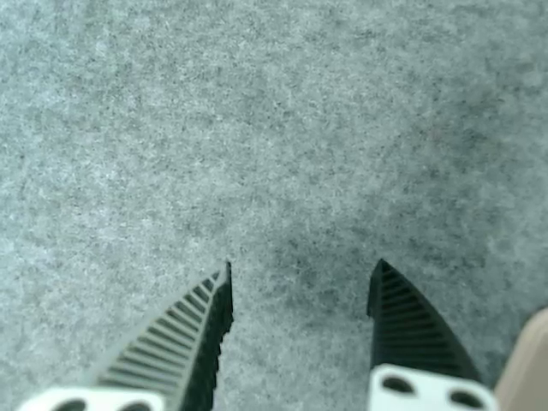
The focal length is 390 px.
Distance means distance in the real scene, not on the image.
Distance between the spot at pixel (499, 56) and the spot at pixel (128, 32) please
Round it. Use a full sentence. The distance separating the spot at pixel (499, 56) and the spot at pixel (128, 32) is roughly 12cm.
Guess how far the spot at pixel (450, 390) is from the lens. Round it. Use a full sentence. The camera sees the spot at pixel (450, 390) at a depth of 7cm.
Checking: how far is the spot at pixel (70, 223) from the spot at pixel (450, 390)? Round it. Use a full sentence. The direct distance between the spot at pixel (70, 223) and the spot at pixel (450, 390) works out to 12cm.
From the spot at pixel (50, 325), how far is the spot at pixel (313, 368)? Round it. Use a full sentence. From the spot at pixel (50, 325) to the spot at pixel (313, 368) it is 9cm.
